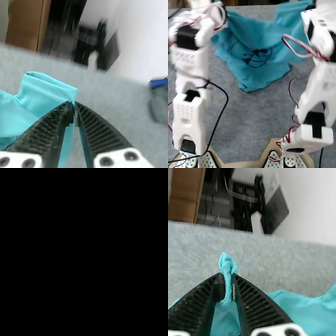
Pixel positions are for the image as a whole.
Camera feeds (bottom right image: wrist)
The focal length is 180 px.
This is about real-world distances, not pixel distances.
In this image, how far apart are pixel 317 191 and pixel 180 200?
0.727m

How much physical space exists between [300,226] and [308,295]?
65.0cm

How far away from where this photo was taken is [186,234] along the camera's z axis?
1.449ft

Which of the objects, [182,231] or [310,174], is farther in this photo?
[310,174]

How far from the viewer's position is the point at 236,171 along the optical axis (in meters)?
1.388

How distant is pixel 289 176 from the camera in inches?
44.19

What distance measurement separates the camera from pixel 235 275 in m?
0.134

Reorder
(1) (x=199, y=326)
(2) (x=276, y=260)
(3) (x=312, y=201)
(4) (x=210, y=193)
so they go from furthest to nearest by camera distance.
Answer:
(4) (x=210, y=193) → (3) (x=312, y=201) → (2) (x=276, y=260) → (1) (x=199, y=326)

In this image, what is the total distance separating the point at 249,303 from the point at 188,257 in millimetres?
339

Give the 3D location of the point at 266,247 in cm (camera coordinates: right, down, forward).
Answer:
(4.0, -1.3, 49.6)

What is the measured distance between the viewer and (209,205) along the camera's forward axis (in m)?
1.420

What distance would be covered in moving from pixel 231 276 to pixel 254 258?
0.325m

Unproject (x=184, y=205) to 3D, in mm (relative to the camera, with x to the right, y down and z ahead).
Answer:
(-391, -267, 982)

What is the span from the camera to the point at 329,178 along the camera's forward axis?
0.857m

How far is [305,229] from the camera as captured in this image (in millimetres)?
991

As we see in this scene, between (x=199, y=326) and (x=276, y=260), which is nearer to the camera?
(x=199, y=326)

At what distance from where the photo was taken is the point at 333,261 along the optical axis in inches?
21.28
